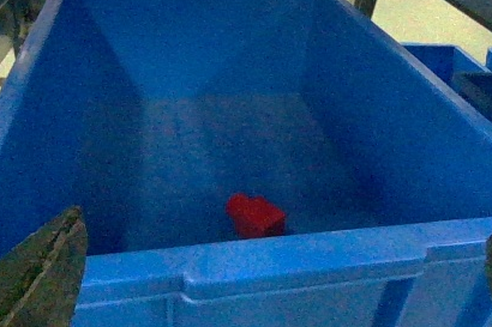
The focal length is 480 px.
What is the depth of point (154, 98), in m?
0.689
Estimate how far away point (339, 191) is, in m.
0.543
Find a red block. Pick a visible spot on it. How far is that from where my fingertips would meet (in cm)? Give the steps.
Where the fingertips would meet: pixel (286, 224), depth ~ 10.1 cm
Red block: pixel (255, 215), depth ~ 46.4 cm
Ahead = object depth - fingertip depth = 46.4 - 10.1 = 36.3 cm
Right of the fingertips ~ 0.2 cm
Down from the fingertips ~ 7.4 cm
Total distance = sqrt(ahead**2 + right**2 + down**2) = sqrt(36.3**2 + 0.2**2 + 7.4**2) = 37.0 cm
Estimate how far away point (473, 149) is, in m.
0.351
